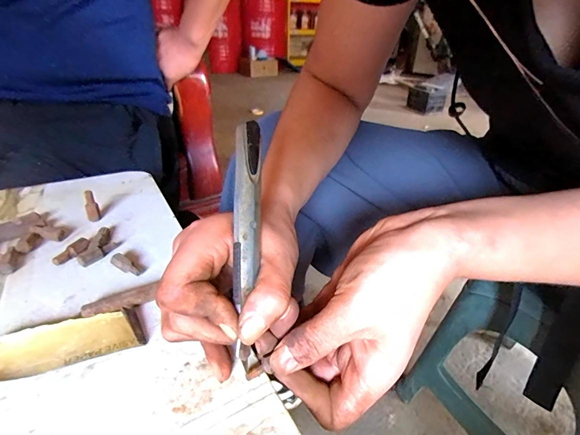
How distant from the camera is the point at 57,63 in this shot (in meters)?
0.58

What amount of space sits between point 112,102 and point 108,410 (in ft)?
1.89

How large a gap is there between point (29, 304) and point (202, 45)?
0.64 meters

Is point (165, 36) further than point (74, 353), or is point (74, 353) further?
point (165, 36)

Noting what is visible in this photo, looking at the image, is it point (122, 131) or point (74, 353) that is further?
point (122, 131)

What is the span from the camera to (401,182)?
452 millimetres

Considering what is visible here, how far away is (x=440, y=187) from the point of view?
44.1cm

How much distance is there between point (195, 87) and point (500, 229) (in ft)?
2.47

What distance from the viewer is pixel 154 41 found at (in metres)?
0.70

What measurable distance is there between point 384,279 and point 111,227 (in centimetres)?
26.4

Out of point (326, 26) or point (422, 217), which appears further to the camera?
point (326, 26)

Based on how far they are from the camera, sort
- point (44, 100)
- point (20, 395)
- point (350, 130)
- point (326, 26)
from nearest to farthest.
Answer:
point (20, 395) < point (326, 26) < point (350, 130) < point (44, 100)

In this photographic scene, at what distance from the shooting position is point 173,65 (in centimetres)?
73.7

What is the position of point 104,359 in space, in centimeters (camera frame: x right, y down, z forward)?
(-10.9, 8.4, 20.4)

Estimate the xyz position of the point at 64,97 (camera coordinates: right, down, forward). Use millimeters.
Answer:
(-383, -205, 589)

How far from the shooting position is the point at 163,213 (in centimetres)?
35.0

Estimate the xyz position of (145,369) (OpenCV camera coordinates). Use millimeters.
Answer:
(-84, 88, 200)

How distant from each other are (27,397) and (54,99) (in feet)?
1.84

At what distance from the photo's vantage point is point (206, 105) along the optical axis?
828 millimetres

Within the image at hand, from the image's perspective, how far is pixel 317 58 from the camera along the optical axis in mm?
362

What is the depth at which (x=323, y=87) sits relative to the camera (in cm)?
35.4

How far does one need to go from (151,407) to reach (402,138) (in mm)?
413

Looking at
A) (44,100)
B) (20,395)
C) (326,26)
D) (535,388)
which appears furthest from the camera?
(44,100)
